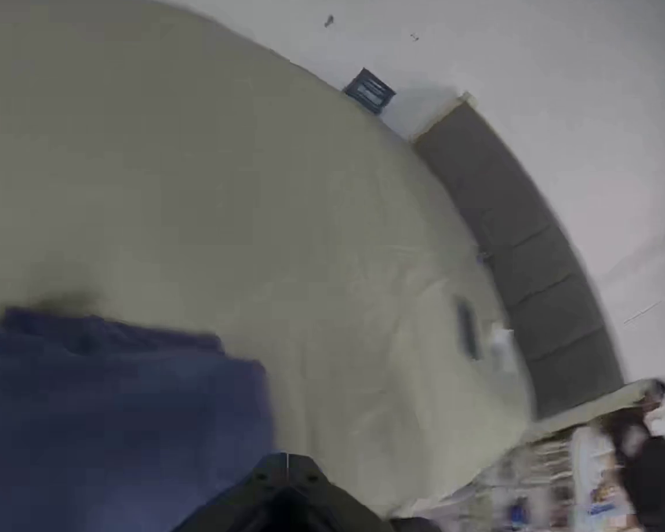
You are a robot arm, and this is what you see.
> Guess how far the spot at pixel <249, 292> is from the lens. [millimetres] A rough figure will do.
278 mm
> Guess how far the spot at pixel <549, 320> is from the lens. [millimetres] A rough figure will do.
765 mm
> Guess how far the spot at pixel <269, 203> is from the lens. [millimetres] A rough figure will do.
369 mm
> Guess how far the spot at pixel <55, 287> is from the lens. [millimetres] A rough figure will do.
156 mm
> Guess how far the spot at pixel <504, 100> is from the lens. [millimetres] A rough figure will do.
1255 mm
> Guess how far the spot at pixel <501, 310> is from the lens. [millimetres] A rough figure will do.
854 mm
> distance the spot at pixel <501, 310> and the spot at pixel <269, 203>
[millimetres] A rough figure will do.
754 mm
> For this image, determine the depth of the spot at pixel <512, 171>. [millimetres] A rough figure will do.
965 mm
